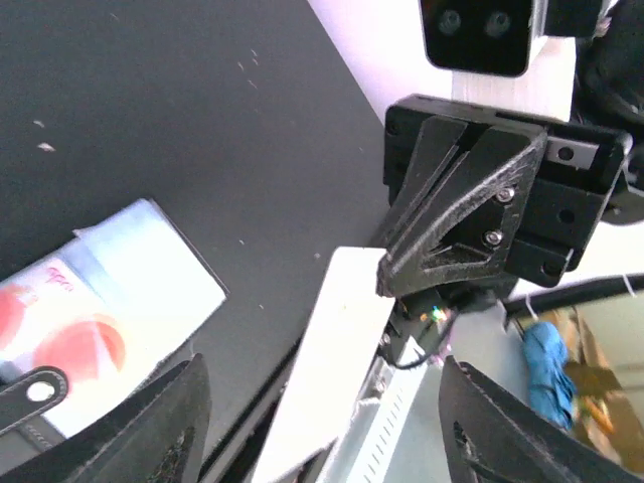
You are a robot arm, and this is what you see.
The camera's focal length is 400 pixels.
which closer to hand, the pale card @ (337, 333) or the red-marked card @ (70, 326): the pale card
